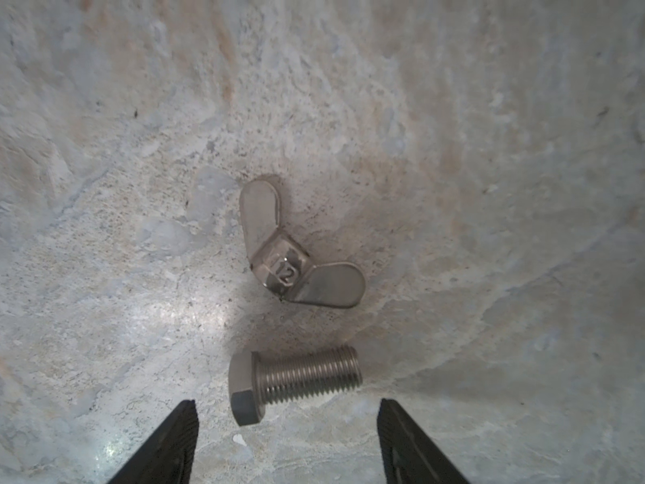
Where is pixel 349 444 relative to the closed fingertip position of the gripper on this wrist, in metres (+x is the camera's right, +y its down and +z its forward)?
(0.025, 0.031, 0.032)

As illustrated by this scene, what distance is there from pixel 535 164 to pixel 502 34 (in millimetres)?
41

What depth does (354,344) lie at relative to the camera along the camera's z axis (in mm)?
114

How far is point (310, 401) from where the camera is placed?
11.8 cm

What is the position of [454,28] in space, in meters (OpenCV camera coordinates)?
(0.040, -0.063, 0.096)

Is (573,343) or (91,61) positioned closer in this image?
(91,61)

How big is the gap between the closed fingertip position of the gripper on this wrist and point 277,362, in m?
0.02

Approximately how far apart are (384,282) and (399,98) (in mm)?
61

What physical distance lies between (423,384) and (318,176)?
0.09 meters

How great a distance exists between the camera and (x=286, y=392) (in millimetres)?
101

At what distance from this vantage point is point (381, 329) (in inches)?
4.45

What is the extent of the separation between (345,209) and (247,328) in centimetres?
6.1

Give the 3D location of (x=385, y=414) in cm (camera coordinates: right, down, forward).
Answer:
(2.0, 5.2, 8.8)

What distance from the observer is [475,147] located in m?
0.10

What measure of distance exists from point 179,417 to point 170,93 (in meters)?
0.10

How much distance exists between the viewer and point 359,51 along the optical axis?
0.313 ft

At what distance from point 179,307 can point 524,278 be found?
136 millimetres

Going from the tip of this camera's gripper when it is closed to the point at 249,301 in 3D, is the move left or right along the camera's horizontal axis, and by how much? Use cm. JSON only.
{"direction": "left", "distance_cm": 1.7}

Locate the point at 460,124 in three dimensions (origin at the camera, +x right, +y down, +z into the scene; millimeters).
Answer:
(46, -36, 101)

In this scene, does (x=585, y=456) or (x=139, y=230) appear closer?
(x=139, y=230)

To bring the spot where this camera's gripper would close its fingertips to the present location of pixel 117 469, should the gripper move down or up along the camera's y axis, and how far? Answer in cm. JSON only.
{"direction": "down", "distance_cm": 5.3}

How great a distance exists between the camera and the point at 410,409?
120mm

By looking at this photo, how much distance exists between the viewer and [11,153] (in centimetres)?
9.3

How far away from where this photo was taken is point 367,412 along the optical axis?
4.70 inches
